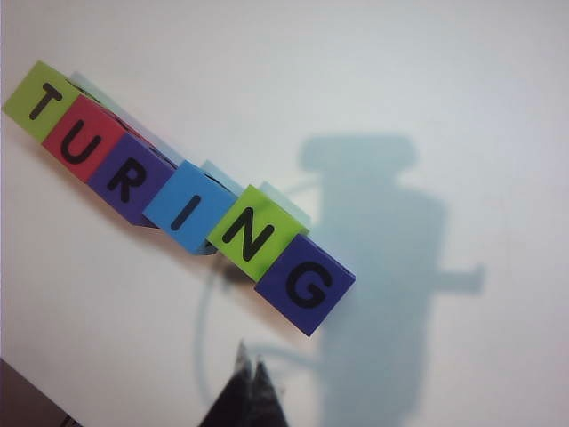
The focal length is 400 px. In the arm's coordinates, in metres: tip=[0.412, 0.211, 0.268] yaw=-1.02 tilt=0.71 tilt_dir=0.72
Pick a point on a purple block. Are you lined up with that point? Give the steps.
Purple block: at (305, 282)
Where the gripper would land if lowered straight down: (316, 308)
Offset right in the image ≈ -0.007 m
Offset up in the image ≈ 0.017 m
Image right, in the arm's axes = (cos(yaw), sin(yaw)) = (cos(-1.02), sin(-1.02)) = (0.523, -0.852)
Image up, in the arm's axes = (-sin(yaw), cos(yaw)) = (0.852, 0.523)
Move = offset right × image right + offset up × image up = -0.007 × (0.523, -0.852) + 0.017 × (0.852, 0.523) = (0.011, 0.015) m
New position = tip + move = (0.412, 0.211) + (0.011, 0.015) = (0.423, 0.226) m
Distance to move = √(0.011² + 0.015²) = 0.019 m
Lined up (within 0.02 m)? 0.019 < 0.02, so yes
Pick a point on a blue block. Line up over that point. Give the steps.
Blue block: at (190, 205)
Where the gripper would land if lowered straight down: (316, 308)
Offset right in the image ≈ -0.091 m
Offset up in the image ≈ 0.070 m
Image right, in the arm's axes = (cos(yaw), sin(yaw)) = (cos(-1.02), sin(-1.02)) = (0.523, -0.852)
Image up, in the arm's axes = (-sin(yaw), cos(yaw)) = (0.852, 0.523)
Move = offset right × image right + offset up × image up = -0.091 × (0.523, -0.852) + 0.070 × (0.852, 0.523) = (0.012, 0.114) m
New position = tip + move = (0.412, 0.211) + (0.012, 0.114) = (0.424, 0.325) m
Distance to move = √(0.012² + 0.114²) = 0.115 m
Lined up already (within 0.02 m)? 0.115 ≥ 0.02, so no
